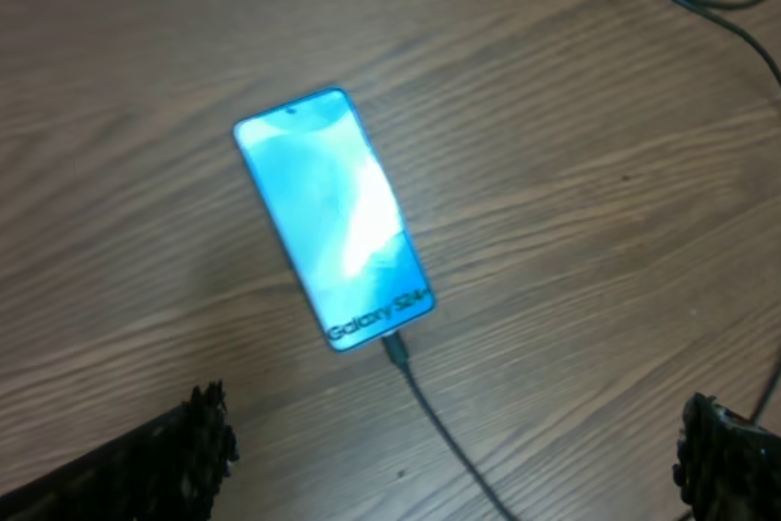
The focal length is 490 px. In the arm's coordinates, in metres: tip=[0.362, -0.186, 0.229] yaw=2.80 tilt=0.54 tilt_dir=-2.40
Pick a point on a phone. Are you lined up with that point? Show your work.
Phone: at (304, 144)
Going straight down, the gripper lands at: (360, 307)
Gap right in the picture ~ -0.037 m
Gap up in the picture ~ 0.103 m
Picture right, in the arm's axes = (cos(yaw), sin(yaw)) = (cos(2.80), sin(2.80)) = (-0.942, 0.335)
Picture up, in the arm's axes = (-sin(yaw), cos(yaw)) = (-0.335, -0.942)
Move = gap right * picture right + gap up * picture up = -0.037 * (-0.942, 0.335) + 0.103 * (-0.335, -0.942) = (0.000, -0.109) m
New position = tip + move = (0.362, -0.186) + (0.000, -0.109) = (0.362, -0.295) m
Length of the move = sqrt(0.000**2 + (-0.109)**2) = 0.109 m
Lined up (within 0.02 m)? 0.109 >= 0.02, so no
